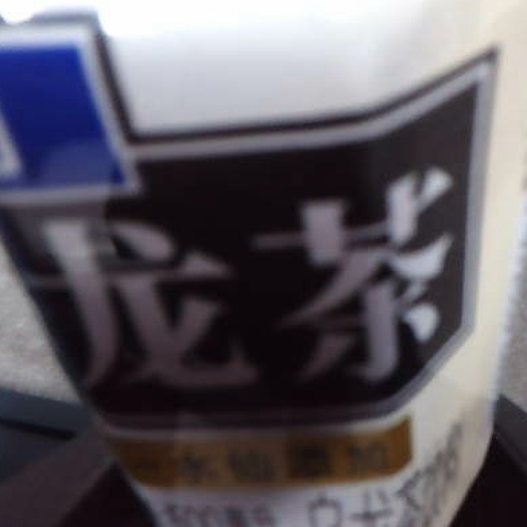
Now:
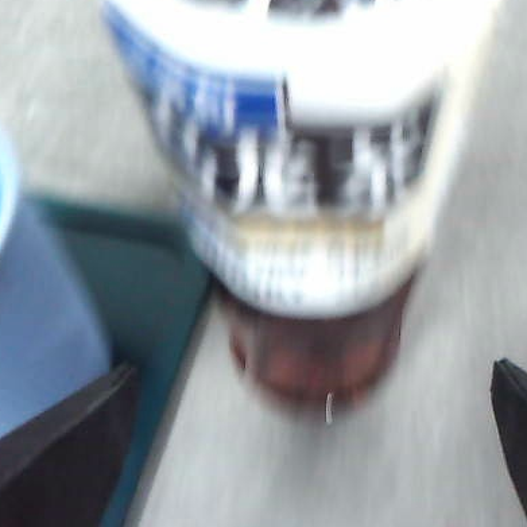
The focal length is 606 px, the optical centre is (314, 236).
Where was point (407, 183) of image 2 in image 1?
moved
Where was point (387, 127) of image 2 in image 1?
moved
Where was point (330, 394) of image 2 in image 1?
out of view
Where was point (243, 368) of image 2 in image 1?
out of view
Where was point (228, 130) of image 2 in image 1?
moved
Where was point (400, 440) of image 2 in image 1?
out of view
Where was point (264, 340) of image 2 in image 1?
out of view
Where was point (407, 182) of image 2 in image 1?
moved
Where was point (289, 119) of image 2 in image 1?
moved
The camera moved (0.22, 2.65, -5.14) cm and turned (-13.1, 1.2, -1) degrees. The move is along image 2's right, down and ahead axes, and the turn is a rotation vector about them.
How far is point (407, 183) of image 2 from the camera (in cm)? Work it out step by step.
In image 1: it moved, so can't triangulate
Estimated depth ≈ 10.2 cm
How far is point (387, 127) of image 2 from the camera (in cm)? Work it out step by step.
In image 1: it moved, so can't triangulate
Estimated depth ≈ 8.7 cm
